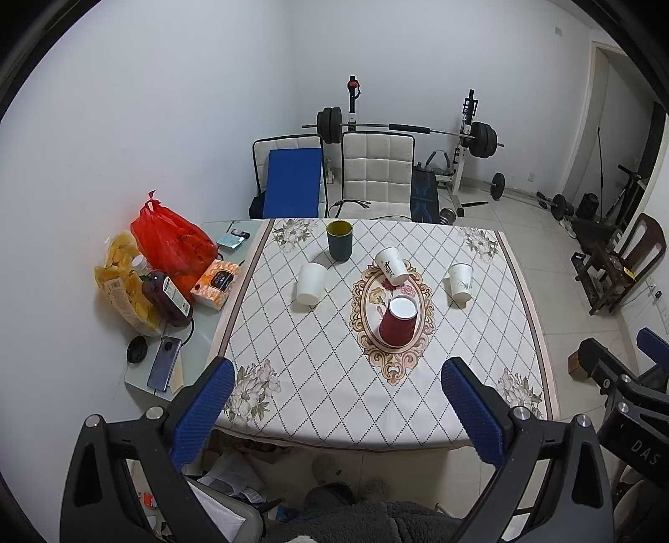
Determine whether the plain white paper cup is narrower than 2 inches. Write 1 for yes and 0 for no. 0
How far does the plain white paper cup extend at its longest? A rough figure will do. ~4 inches
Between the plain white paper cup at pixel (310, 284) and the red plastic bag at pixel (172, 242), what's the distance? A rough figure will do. ~17 inches
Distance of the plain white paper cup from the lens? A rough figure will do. ~25 inches
